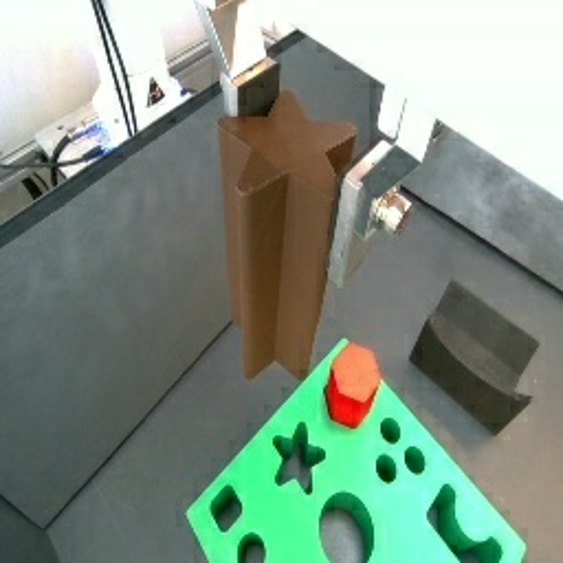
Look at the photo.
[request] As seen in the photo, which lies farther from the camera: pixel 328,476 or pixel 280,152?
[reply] Pixel 328,476 lies farther out.
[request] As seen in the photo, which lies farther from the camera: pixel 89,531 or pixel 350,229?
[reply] Pixel 89,531 lies farther out.
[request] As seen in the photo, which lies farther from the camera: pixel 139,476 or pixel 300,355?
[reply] Pixel 139,476 lies farther out.
